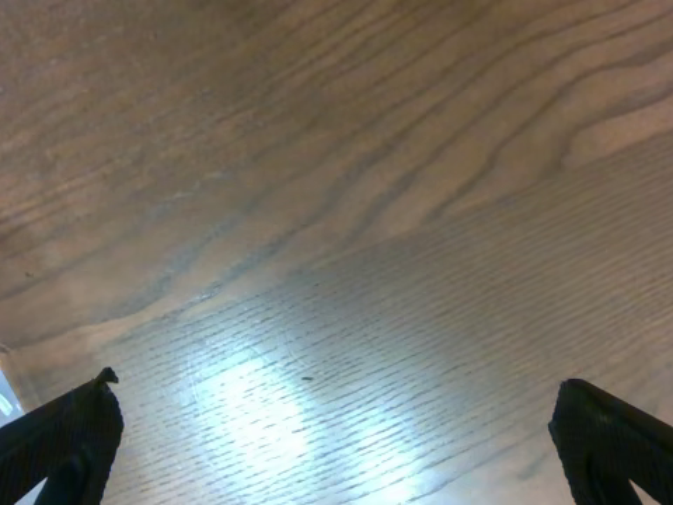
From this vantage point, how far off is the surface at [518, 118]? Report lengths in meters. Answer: 0.23 meters.
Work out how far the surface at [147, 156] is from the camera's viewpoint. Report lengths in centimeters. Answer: 23 centimeters.
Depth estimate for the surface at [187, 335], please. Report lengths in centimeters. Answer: 25 centimeters.
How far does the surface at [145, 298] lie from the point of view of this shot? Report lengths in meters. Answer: 0.24 meters.
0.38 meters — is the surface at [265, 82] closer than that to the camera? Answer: Yes.
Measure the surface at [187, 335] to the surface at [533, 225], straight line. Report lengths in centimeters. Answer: 20 centimeters.
